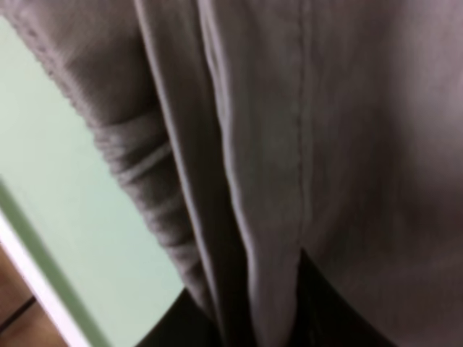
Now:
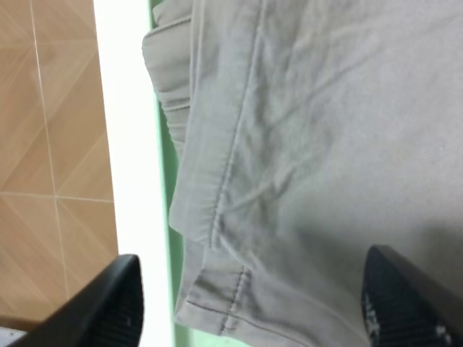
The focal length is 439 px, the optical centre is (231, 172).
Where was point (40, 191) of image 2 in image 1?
hidden
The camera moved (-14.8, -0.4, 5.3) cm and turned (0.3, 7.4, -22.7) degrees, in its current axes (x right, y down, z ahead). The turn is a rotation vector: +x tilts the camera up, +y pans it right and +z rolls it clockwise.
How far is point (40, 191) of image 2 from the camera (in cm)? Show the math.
In image 1: hidden, so can't triangulate
Depth ~ 102.2 cm
